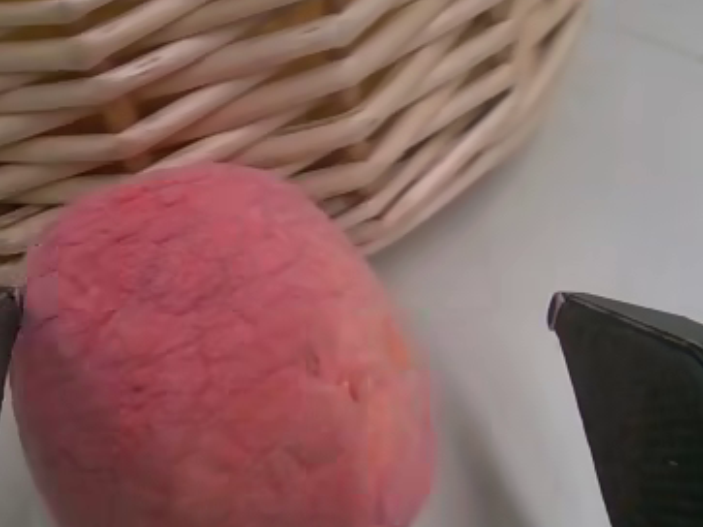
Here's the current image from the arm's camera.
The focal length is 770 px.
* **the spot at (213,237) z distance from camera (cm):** 9.8
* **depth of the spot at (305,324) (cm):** 9.3
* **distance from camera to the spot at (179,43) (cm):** 11.0
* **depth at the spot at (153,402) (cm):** 8.8
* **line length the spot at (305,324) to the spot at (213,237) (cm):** 1.7
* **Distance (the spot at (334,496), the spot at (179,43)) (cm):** 6.7
